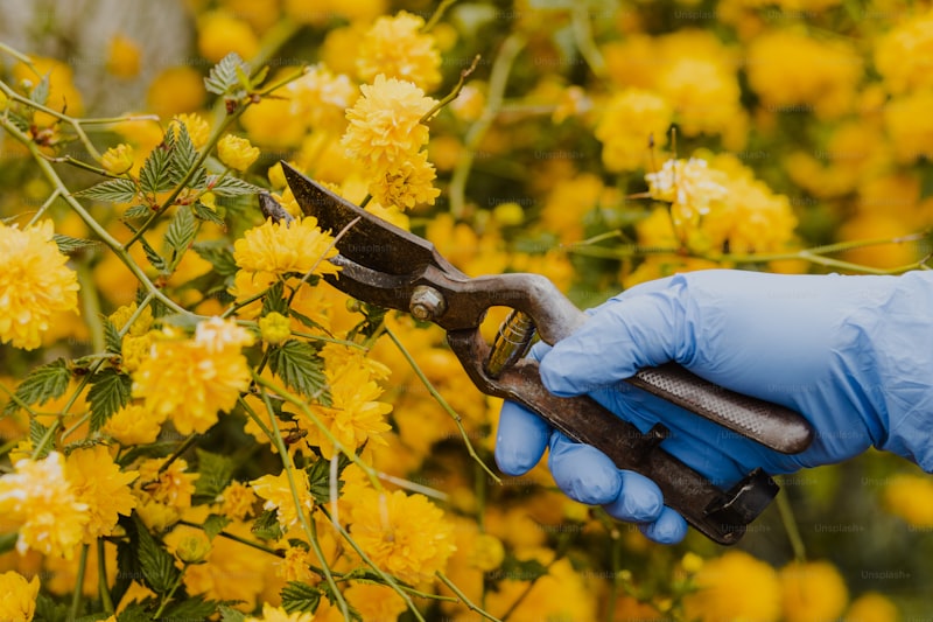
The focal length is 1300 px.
[request] So how far away from us is the pruning shears in this picture in cm? Number only.
[reply] 49.8
[request] Ranking the yellow flower at (195, 375) and the rusty metal blade at (364, 232) by distance from the camera, which comes out farther?
[reply] rusty metal blade
[request] camera to the green leaf at (155, 563) distance pls
In cm, please. Number only.
[reply] 46.6
[request] Where along the depth axis is the spot at pixel (155, 195), counting from the camera in cm? Number only.
[reply] 45.7
[request] Does the spot at pixel (909, 112) fall at a range of less than 200 centimetres from the camera?
[reply] Yes.
